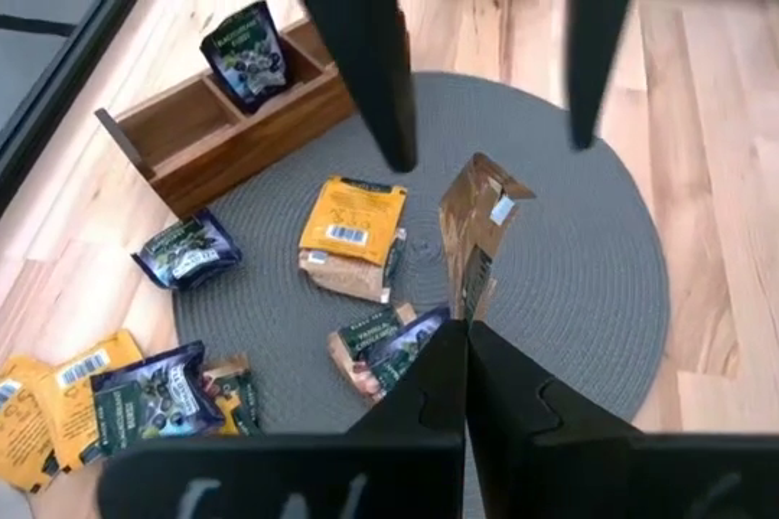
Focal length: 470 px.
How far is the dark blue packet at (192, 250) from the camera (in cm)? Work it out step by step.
True span ~ 6.2 cm
Edge pixels: (148, 274), (227, 232)
Span in pixels = sqrt((227 - 148)**2 + (274 - 232)**2) = 89 px
Depth = focal length * true span / span in pixels = 470 * 6.2 / 89 = 32.7 cm
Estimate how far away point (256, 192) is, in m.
0.381
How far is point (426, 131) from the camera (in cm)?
41.1
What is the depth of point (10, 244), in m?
0.357
